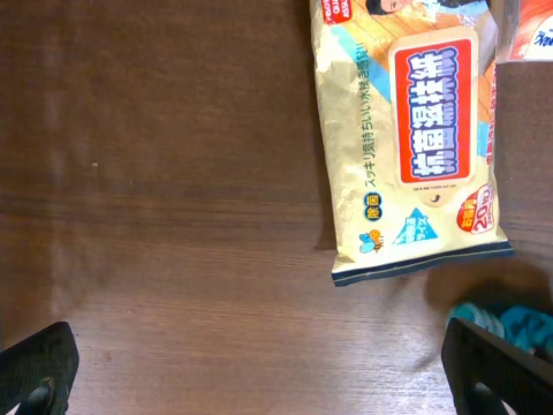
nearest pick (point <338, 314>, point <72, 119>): Point <72, 119>
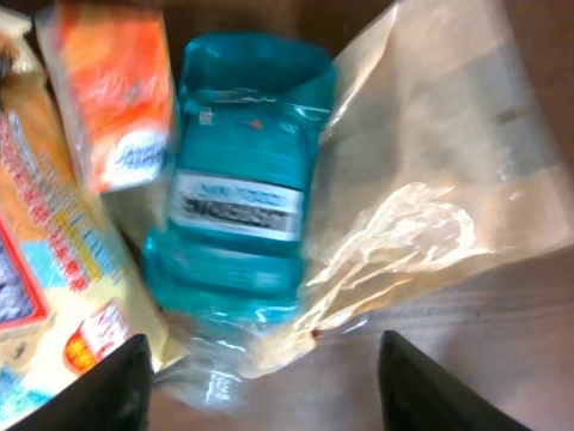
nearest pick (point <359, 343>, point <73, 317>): Point <73, 317>
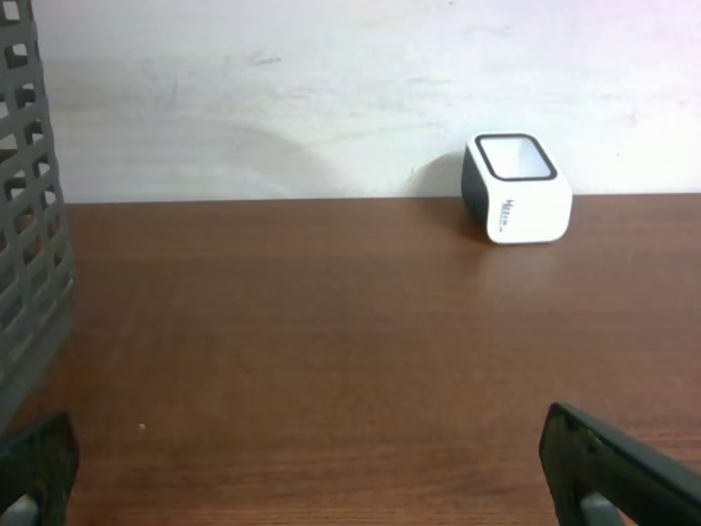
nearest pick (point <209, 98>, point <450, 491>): Point <450, 491>
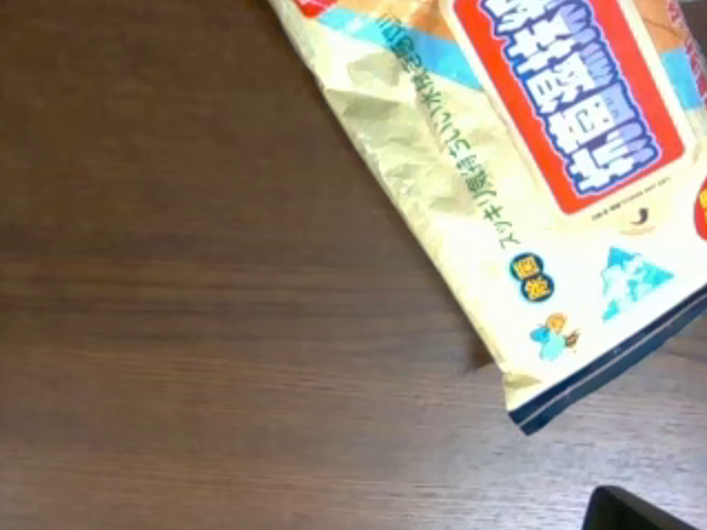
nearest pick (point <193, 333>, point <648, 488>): Point <193, 333>
